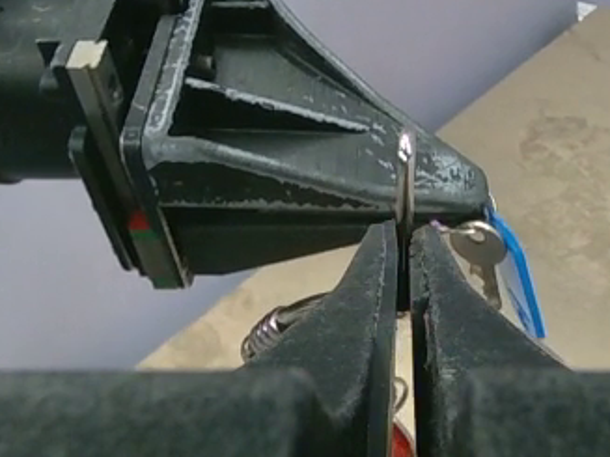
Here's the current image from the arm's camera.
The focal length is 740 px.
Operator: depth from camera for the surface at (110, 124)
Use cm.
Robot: 17.2cm.
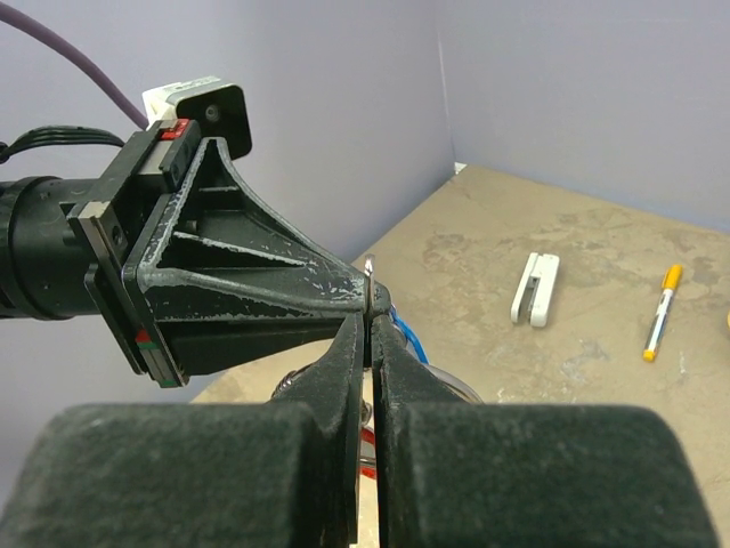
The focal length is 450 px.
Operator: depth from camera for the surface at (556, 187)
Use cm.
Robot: 69.5cm.
